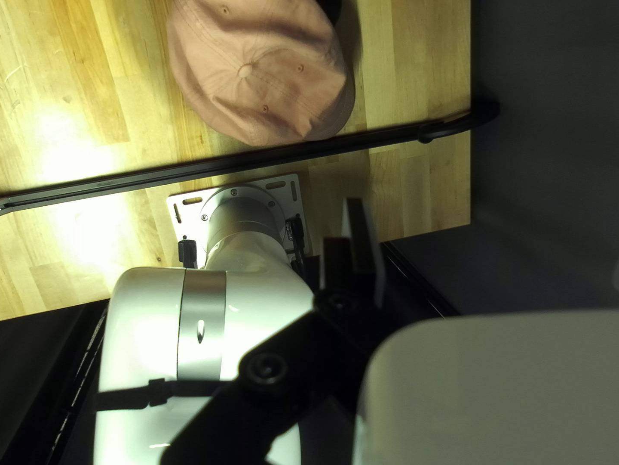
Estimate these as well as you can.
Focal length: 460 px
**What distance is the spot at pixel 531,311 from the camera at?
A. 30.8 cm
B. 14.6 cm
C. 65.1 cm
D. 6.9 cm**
C.

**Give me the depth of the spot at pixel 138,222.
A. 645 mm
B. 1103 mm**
A.

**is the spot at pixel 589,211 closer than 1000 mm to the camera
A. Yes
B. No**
A.

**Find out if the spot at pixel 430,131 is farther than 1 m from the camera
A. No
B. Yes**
A.

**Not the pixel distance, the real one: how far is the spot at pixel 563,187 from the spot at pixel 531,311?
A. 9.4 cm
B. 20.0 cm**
B.

